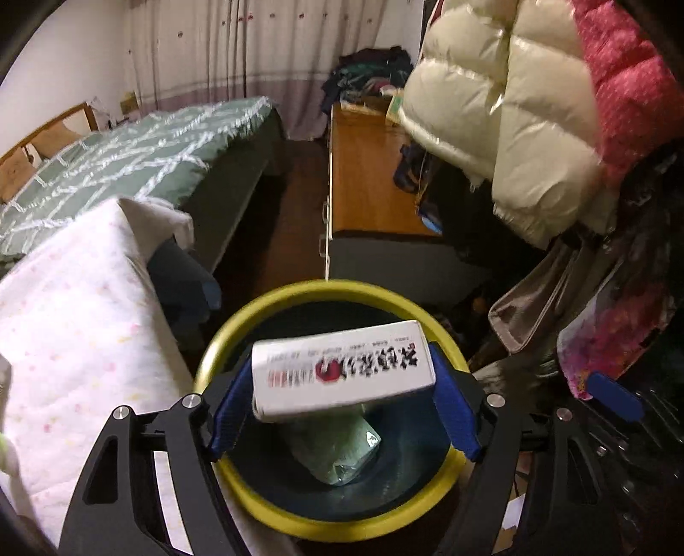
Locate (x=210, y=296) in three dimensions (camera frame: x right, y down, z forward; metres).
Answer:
(-0.261, 0.029, 0.487)

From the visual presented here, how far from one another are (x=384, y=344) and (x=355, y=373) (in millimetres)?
18

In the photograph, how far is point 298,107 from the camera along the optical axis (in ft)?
7.405

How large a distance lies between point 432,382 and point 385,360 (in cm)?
2.2

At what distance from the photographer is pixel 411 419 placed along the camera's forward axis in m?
0.268

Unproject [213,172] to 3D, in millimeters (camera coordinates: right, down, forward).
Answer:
(-466, -409, 837)

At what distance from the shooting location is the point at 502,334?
298mm

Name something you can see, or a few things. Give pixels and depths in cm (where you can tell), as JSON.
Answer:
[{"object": "green bed", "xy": [128, 158]}, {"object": "yellow-rimmed bin", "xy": [273, 299], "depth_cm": 24.8}, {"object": "white box", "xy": [342, 370], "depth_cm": 9.4}, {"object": "white dotted quilt", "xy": [72, 324]}, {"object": "wooden cabinet", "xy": [367, 170], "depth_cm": 76.2}, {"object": "pale green packet", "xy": [342, 453], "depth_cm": 34.2}]

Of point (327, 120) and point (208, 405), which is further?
point (327, 120)

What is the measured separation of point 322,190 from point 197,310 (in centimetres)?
156.3

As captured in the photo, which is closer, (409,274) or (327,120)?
(409,274)

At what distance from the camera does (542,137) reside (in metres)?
0.164

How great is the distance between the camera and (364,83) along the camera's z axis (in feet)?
5.001

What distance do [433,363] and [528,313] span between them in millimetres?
249

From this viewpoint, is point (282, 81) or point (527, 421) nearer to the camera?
point (527, 421)

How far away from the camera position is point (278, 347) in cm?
9.9

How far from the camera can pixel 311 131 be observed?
2450mm

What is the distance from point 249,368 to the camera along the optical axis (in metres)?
0.094
